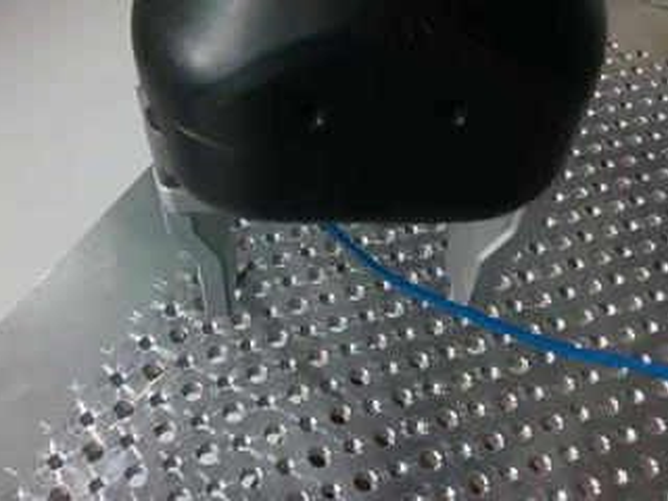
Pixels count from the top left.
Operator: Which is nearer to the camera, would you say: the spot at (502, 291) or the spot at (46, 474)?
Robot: the spot at (46, 474)
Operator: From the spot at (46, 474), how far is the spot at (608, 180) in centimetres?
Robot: around 31.7 centimetres
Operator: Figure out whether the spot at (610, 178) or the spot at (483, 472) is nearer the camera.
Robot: the spot at (483, 472)
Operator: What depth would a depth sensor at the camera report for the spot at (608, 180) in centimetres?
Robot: around 36.3 centimetres
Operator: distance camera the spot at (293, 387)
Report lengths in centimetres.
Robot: around 26.9 centimetres
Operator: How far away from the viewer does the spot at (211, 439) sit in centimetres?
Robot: around 25.1 centimetres
